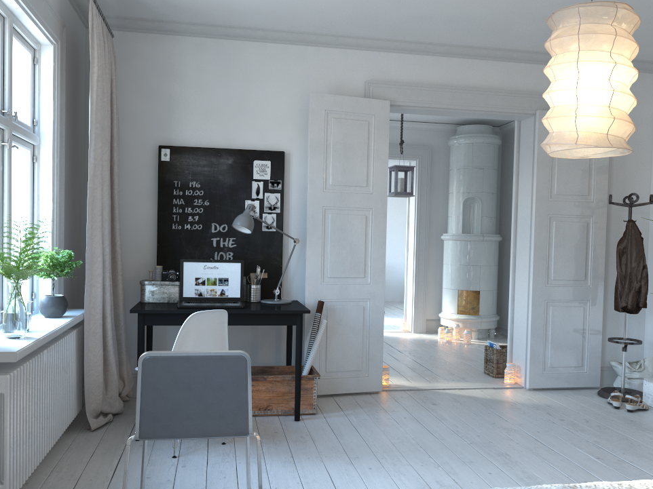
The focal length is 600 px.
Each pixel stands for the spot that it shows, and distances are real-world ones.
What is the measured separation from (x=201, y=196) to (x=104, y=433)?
5.97 ft

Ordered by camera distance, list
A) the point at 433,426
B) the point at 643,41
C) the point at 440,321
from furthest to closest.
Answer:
the point at 440,321 > the point at 643,41 > the point at 433,426

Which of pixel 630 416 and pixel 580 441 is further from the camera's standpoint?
pixel 630 416

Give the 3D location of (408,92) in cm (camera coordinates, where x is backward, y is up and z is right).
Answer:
(-488, 122, 66)

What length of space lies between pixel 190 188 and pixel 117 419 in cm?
173

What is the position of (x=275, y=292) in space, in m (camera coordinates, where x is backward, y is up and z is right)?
(-4.44, -0.36, -0.37)

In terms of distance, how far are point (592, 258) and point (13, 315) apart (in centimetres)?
443

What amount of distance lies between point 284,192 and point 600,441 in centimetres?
281

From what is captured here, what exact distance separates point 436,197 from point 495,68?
322 cm

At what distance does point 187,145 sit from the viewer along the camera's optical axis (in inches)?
181

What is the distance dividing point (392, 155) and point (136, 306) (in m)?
4.79

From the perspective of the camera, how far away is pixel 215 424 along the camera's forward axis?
2361 millimetres

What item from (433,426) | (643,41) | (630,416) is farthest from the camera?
(643,41)

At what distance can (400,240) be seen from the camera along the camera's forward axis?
12214 mm

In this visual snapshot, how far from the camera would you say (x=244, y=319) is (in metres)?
3.98

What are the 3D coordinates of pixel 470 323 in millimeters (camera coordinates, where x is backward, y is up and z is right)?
(-7606, -996, 1814)

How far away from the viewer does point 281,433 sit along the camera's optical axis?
12.4 ft

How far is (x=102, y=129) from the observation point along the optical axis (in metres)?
3.80

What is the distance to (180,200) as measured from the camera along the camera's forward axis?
4.54m

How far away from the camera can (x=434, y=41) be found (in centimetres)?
480

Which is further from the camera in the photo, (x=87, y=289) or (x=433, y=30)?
(x=433, y=30)

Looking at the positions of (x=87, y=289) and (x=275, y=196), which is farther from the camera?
(x=275, y=196)

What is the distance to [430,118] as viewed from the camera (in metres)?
7.76
